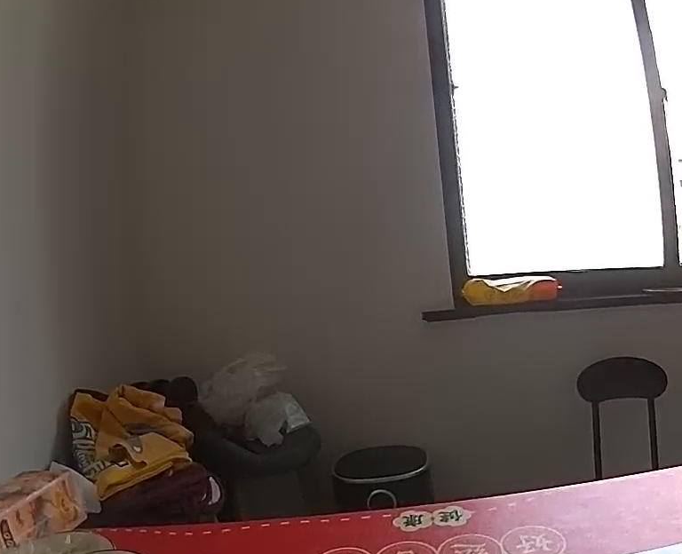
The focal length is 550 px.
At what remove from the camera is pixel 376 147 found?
1412mm

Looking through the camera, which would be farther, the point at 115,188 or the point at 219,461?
the point at 115,188

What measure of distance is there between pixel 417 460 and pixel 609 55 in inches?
53.39

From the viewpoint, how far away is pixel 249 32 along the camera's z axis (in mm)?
1440

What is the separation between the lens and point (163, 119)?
1.450 meters

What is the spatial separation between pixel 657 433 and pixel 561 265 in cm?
56.6

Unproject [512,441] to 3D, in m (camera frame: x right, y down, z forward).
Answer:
(0.453, 0.431, 1.350)

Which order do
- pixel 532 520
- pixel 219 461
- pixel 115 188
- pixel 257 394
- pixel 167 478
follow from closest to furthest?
pixel 532 520
pixel 167 478
pixel 219 461
pixel 257 394
pixel 115 188

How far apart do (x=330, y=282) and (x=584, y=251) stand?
742 millimetres

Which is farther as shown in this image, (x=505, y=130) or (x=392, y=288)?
(x=505, y=130)

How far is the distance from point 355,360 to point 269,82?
793mm

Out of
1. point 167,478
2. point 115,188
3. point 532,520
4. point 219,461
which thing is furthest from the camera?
point 115,188

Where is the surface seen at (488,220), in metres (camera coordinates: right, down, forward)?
(0.411, -0.168, 1.515)

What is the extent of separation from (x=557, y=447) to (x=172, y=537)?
107.2 centimetres

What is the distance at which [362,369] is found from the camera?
4.563 ft

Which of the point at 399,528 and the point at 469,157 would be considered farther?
the point at 469,157

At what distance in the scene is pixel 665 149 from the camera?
1465 millimetres

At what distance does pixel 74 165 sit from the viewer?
1.158 meters

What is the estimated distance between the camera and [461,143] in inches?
60.01

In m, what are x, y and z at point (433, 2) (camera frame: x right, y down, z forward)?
(0.227, -0.822, 1.456)

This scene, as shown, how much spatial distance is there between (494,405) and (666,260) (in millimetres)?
724

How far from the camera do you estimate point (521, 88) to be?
1514 mm

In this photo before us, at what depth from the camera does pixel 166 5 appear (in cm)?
145.2
